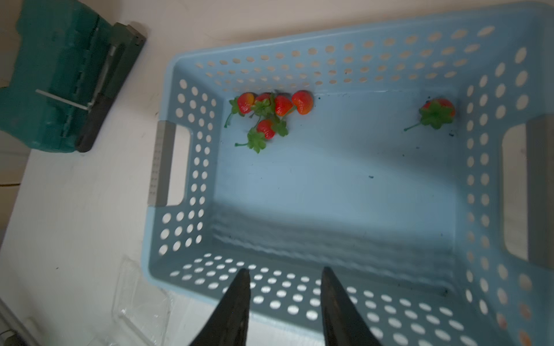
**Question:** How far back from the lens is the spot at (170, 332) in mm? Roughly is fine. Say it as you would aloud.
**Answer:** Two hundred sixty-five millimetres

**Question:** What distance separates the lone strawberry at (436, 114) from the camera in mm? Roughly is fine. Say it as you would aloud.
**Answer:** One hundred eighty-four millimetres

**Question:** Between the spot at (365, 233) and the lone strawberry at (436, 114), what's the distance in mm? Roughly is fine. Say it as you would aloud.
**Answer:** One hundred twenty-eight millimetres

